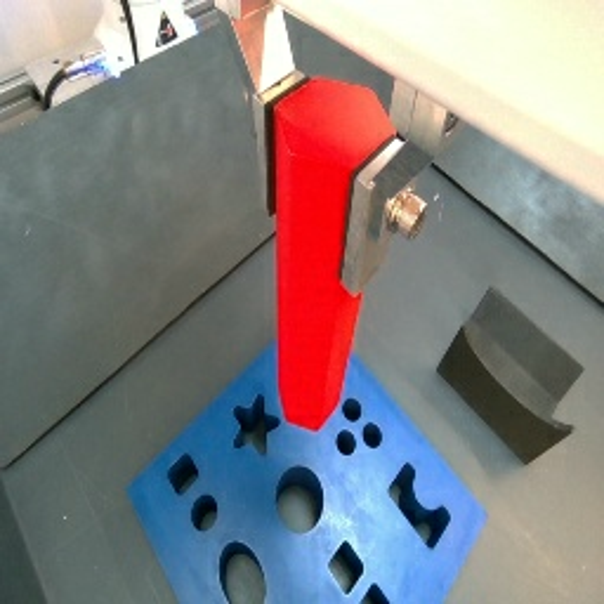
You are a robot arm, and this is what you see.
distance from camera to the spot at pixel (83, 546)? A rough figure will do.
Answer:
13 in
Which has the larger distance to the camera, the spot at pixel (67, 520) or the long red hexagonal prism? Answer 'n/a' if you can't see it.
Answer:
The spot at pixel (67, 520)
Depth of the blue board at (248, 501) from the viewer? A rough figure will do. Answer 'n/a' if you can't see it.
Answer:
13 in
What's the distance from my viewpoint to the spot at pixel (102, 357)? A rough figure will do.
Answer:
16 in
